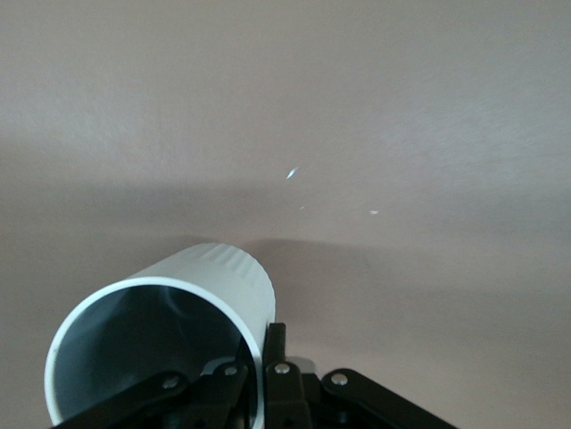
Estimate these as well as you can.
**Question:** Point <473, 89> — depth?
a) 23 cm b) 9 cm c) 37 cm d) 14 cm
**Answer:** a)

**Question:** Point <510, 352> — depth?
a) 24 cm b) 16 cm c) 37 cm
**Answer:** a)

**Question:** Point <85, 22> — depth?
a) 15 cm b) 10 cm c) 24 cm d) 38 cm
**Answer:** c)

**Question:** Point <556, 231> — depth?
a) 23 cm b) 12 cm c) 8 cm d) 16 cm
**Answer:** a)

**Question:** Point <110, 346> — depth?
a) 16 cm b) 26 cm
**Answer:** a)

